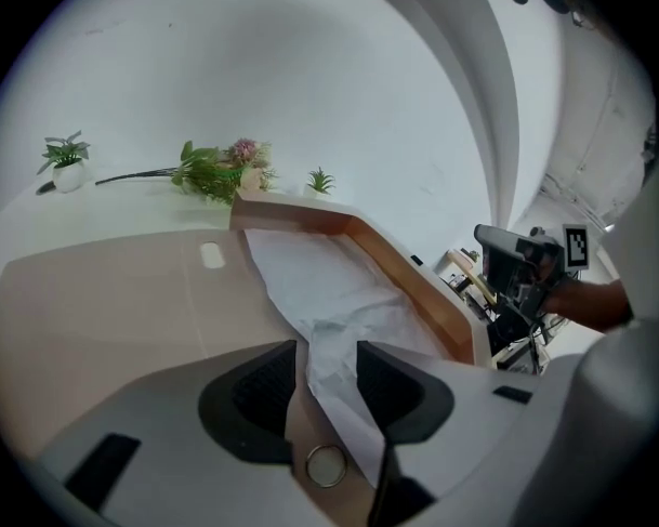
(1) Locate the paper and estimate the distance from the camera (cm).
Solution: (326, 280), 18.6 cm
